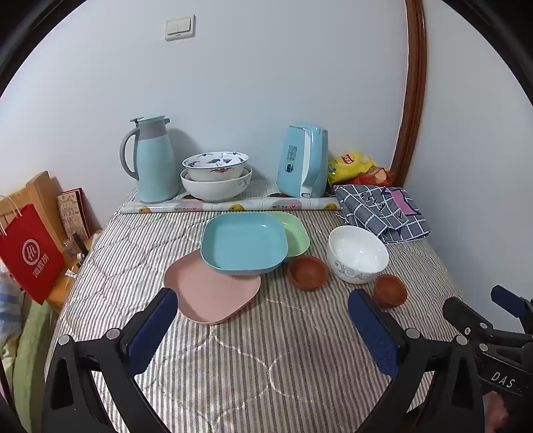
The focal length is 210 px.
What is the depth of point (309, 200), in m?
0.516
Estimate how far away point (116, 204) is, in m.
0.641
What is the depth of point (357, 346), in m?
0.249
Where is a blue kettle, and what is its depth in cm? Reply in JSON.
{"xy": [154, 172], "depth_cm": 47.2}
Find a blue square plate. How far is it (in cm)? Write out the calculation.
Location: (239, 242)
Edges: (201, 243), (287, 243)
Size in pixels = 287 - 201 = 86 px
Actual size: about 14.5 cm
Depth = focal length * actual size / size in pixels = 210 * 14.5 / 86 = 35.4 cm
